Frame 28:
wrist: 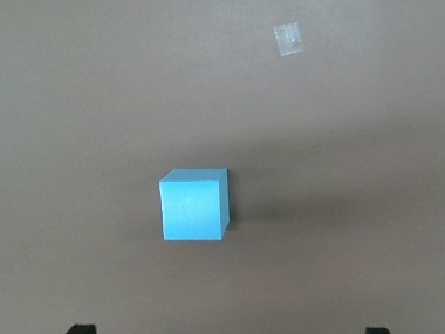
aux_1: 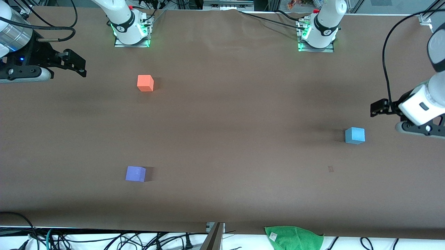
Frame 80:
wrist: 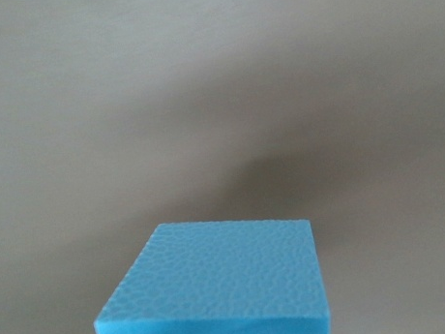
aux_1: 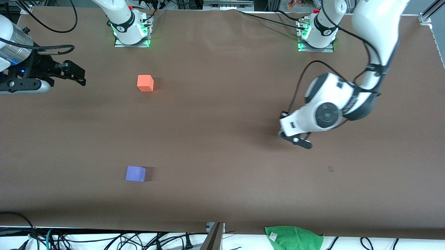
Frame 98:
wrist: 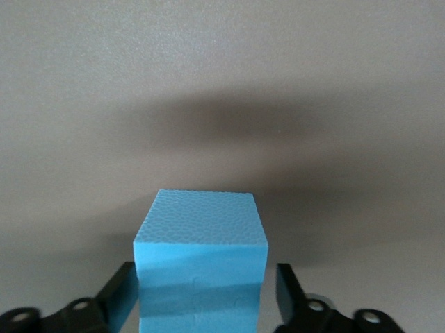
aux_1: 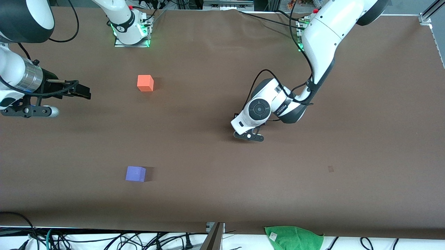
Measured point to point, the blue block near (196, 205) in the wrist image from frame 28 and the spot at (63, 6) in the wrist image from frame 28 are 24.8 cm apart.
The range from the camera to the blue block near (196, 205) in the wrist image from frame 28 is 45.3 cm.
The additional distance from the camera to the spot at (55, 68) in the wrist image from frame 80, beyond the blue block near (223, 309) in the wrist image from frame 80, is 14.5 cm.
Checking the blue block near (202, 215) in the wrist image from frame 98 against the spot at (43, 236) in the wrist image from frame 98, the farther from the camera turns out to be the spot at (43, 236) in the wrist image from frame 98.
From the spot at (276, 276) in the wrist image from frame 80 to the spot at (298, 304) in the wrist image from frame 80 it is 1.6 cm.
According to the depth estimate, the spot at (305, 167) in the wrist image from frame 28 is 48.8 cm from the camera.
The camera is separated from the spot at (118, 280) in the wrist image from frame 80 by 29.5 cm.
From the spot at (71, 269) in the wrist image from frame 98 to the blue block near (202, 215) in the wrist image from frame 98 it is 11.3 cm.
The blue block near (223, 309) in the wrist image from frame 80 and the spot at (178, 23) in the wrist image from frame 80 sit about 18.6 cm from each other.
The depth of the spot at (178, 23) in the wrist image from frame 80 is 23.5 cm.
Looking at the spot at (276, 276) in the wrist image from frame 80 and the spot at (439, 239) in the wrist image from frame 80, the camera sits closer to the spot at (276, 276) in the wrist image from frame 80.
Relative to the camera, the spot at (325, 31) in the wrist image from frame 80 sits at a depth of 23.5 cm.
